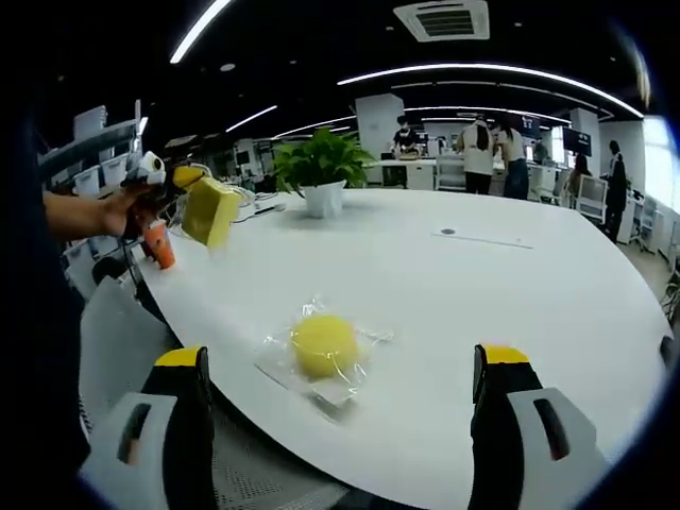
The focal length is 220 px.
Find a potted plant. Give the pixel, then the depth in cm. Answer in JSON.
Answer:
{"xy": [320, 174], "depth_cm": 74.0}

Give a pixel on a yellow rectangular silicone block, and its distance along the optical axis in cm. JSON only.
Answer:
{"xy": [211, 209], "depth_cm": 25.4}

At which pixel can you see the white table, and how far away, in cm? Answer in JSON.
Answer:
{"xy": [510, 308], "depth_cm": 27.4}

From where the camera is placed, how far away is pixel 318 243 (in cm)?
62.1

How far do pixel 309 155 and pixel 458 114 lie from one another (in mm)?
6024

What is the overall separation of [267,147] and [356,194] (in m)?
5.072

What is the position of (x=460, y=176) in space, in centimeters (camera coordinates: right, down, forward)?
(177.1, -110.2, 286.6)

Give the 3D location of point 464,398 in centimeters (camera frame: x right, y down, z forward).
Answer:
(13.1, 15.7, 17.2)

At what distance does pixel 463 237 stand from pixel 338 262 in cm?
34.4

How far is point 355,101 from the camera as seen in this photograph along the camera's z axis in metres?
4.824

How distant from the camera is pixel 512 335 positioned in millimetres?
228

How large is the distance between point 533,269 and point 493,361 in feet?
1.450

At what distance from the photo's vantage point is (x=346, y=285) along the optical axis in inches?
16.29

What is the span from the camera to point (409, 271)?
0.428 m

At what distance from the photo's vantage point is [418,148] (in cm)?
377.0

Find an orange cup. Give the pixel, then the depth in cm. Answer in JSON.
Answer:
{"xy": [160, 245], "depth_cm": 57.2}

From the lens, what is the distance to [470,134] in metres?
2.148

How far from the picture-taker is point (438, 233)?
585 millimetres

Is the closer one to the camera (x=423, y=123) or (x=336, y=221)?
(x=336, y=221)

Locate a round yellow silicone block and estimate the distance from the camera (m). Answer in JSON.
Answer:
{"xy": [322, 344], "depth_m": 0.236}

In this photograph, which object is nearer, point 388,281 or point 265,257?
point 388,281

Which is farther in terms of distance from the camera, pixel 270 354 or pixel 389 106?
pixel 389 106
